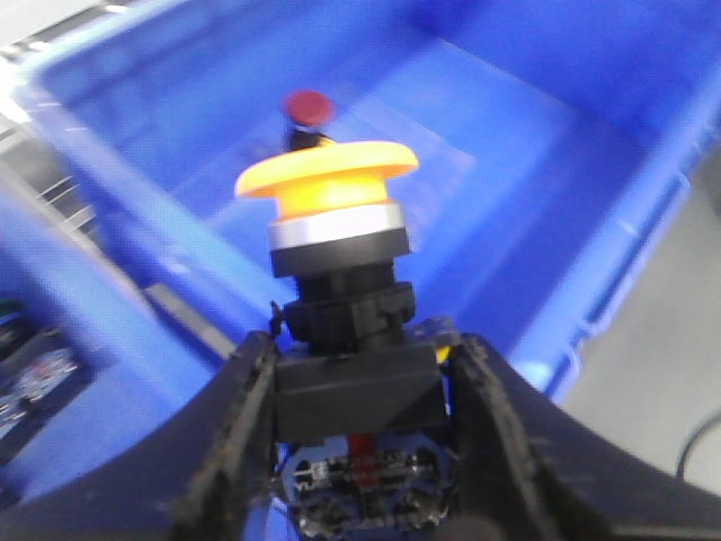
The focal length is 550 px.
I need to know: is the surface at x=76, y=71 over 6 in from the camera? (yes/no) yes
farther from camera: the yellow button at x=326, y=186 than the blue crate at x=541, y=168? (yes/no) no
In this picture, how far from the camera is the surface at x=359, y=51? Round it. 23 in
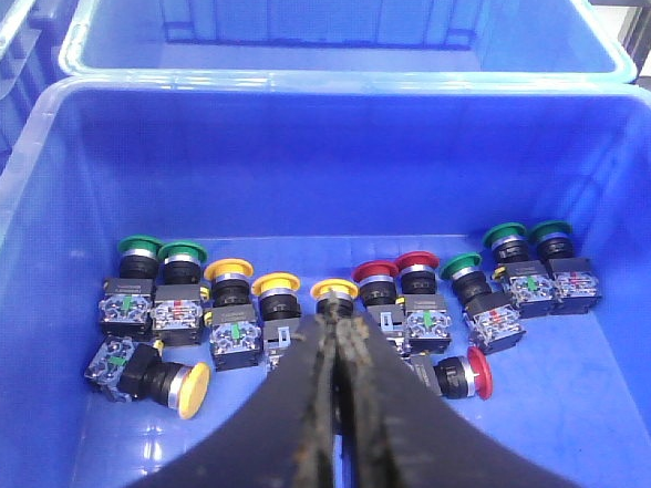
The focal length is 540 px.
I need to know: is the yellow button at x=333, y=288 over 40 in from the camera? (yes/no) no
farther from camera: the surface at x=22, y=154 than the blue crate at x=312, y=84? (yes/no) no
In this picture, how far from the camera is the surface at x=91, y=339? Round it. 15 in
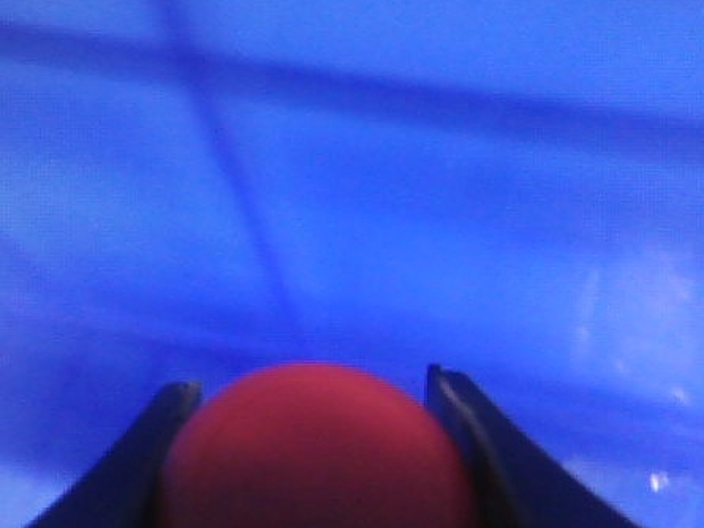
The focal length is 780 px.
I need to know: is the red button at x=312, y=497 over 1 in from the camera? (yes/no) yes
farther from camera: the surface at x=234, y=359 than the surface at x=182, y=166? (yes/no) yes
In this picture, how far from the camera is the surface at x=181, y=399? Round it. 4 in
